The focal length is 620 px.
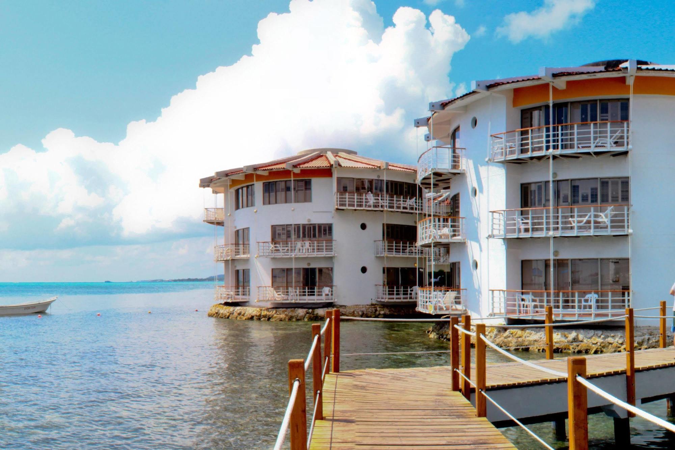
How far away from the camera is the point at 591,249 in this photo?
23625 mm

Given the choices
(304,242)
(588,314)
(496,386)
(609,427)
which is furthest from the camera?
(304,242)

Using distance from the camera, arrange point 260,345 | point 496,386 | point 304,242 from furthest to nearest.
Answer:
1. point 304,242
2. point 260,345
3. point 496,386

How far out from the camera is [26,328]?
137 feet

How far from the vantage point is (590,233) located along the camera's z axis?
2261 cm

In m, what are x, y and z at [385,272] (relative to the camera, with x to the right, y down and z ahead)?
(3.22, 3.16, 41.56)

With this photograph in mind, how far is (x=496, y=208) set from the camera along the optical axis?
2552cm

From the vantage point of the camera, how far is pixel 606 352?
21.9m

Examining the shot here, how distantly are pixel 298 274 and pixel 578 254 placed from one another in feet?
69.6

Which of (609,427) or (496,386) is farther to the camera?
(609,427)

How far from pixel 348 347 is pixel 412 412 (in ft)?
57.0

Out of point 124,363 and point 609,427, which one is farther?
point 124,363

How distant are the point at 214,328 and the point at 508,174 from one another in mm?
19626

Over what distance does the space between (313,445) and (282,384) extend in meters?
11.3

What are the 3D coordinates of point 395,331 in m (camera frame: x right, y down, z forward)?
(3.05, 5.59, 32.66)

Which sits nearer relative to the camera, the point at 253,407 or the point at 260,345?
the point at 253,407

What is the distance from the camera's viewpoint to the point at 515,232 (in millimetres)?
24766

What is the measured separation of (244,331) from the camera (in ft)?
111

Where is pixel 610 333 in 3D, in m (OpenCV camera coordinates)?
(9.82, 3.89, 22.36)

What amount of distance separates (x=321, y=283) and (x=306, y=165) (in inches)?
310

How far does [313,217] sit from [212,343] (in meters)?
14.2

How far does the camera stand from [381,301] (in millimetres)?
41125

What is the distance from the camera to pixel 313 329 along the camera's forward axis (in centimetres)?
879
